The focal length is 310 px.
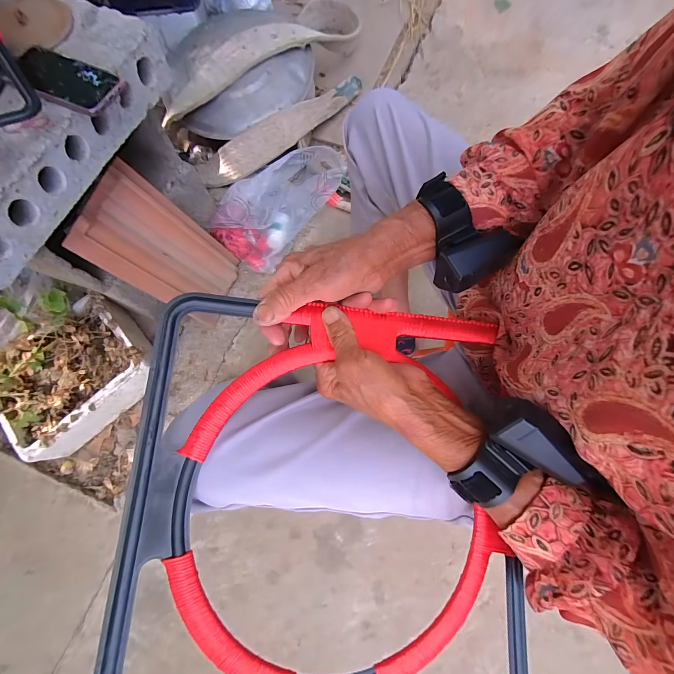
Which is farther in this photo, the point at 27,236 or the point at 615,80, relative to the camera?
the point at 27,236

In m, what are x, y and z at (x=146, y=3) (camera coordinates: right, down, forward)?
(-0.597, -1.049, 0.961)

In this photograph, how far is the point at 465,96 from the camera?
104.4cm

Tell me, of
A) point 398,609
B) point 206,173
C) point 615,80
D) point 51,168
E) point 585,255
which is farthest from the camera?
point 206,173

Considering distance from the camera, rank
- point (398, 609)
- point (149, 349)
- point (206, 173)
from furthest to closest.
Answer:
point (206, 173) > point (149, 349) > point (398, 609)

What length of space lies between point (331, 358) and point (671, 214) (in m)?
0.23

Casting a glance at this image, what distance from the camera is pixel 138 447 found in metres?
0.23

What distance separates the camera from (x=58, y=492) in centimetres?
69.2

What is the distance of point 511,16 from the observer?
3.786 feet

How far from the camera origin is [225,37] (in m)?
0.88

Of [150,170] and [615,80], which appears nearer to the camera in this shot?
[615,80]

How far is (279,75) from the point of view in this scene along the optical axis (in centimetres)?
88.0

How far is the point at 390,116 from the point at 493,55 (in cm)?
108.6

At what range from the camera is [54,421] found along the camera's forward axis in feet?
2.13

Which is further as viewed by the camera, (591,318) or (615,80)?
(615,80)

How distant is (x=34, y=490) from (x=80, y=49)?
87.3 centimetres

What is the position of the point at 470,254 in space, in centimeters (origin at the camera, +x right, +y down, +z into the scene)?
(11.1, -6.8, 25.4)

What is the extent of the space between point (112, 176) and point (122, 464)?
63.0cm

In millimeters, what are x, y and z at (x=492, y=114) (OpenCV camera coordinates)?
(524, -751, 1031)

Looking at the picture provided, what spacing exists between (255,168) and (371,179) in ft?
2.01

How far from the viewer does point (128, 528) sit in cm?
22.1

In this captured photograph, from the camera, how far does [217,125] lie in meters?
0.89

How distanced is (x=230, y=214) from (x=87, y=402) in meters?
0.53
